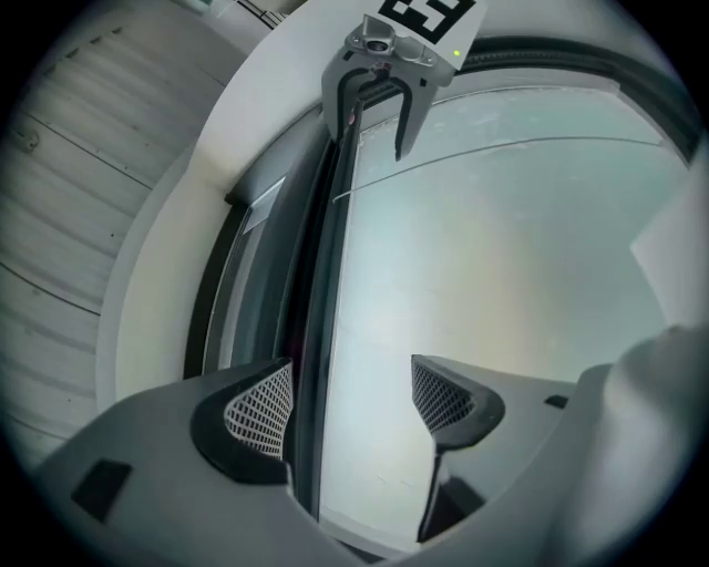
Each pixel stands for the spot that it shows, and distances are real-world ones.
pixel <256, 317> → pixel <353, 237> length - 16.9 centimetres
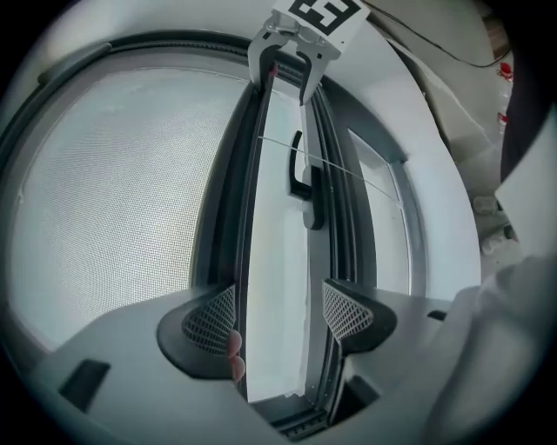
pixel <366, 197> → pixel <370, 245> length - 9.9 centimetres
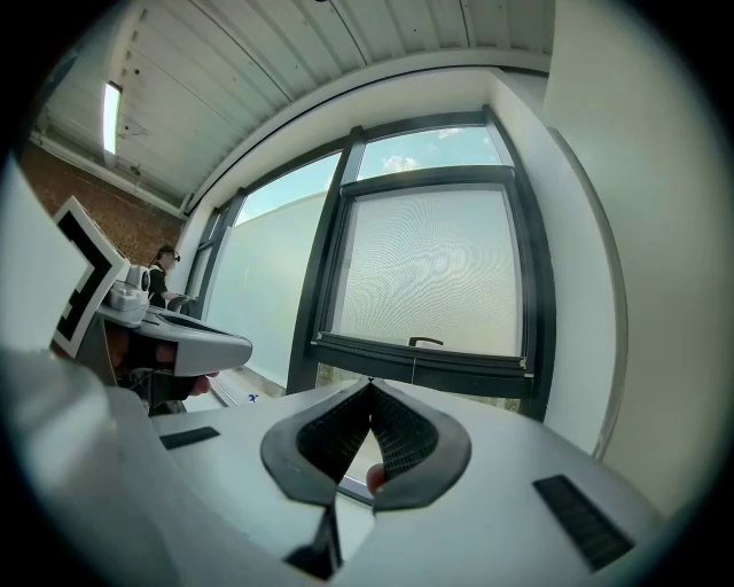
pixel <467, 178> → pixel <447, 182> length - 8.8 centimetres
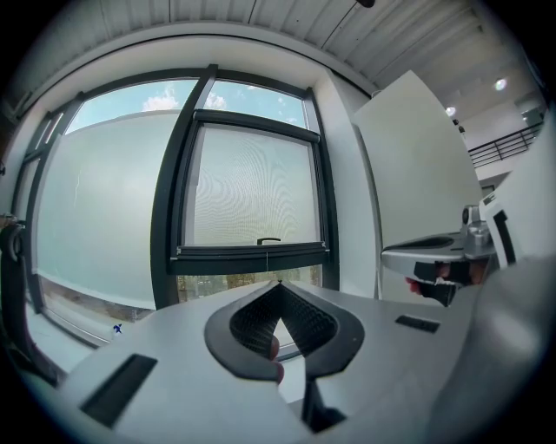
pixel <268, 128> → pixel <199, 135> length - 42.9 centimetres
